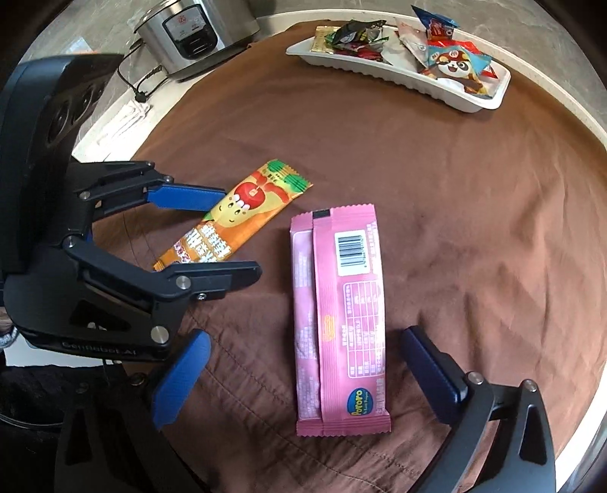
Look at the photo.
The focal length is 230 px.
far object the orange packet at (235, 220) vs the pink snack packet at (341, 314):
orange packet
